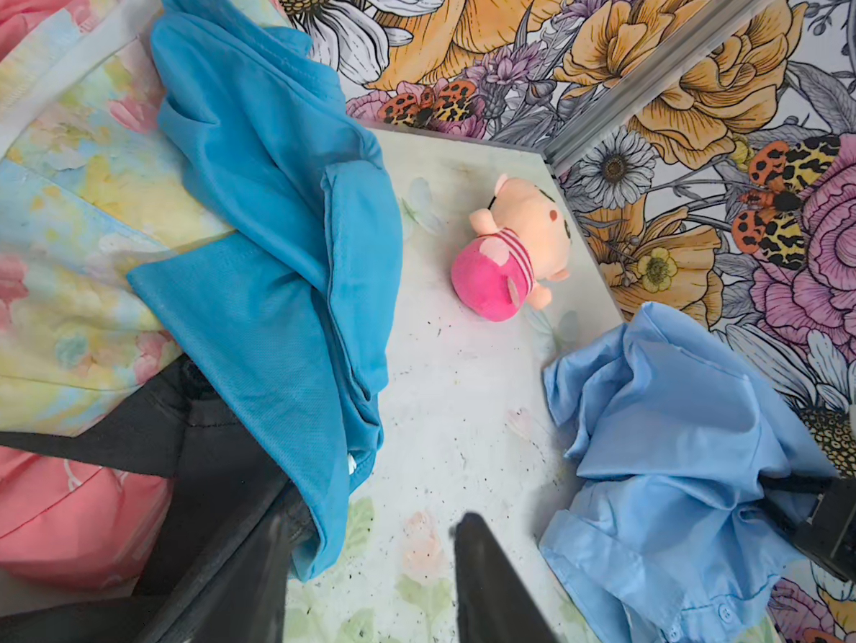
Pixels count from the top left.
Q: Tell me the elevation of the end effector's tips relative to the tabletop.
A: The tips are 0.273 m up.
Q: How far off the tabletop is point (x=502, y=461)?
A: Its height is 0.000 m.
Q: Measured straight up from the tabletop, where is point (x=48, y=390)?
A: It's 0.129 m up.
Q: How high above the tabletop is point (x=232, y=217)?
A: Its height is 0.124 m.
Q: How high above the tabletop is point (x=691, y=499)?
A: It's 0.099 m up.
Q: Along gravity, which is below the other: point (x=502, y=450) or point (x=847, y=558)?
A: Point (x=502, y=450) is lower.
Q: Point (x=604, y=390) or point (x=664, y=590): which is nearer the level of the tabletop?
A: Point (x=604, y=390) is lower.
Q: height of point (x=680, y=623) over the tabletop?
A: It's 0.081 m up.
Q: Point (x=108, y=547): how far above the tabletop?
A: It's 0.029 m up.
